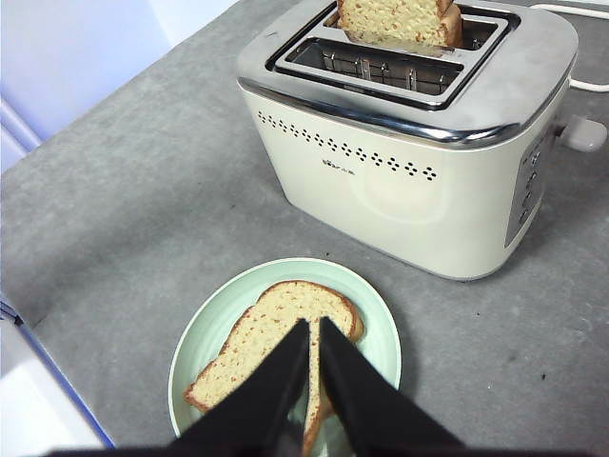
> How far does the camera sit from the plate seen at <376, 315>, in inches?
The camera is 14.8 in from the plate seen at <376, 315>.
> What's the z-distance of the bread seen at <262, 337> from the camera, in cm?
About 37.8 cm from the camera.
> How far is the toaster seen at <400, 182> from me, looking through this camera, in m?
0.312 m.
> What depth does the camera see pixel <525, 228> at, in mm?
Maybe 376 mm.
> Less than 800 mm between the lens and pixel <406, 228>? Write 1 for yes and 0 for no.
1
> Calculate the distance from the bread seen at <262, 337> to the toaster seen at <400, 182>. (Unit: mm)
The distance is about 181 mm.
